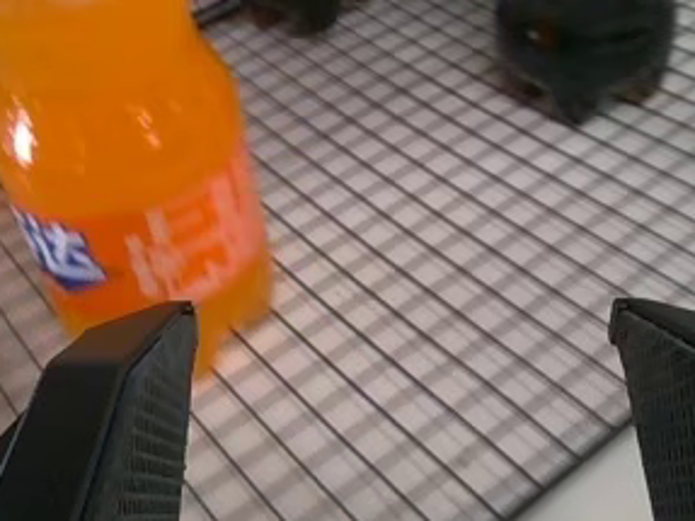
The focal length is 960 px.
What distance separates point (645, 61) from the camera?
31.2 cm.

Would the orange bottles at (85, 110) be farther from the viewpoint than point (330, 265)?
No.

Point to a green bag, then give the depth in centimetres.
No green bag in view, so I can't say.

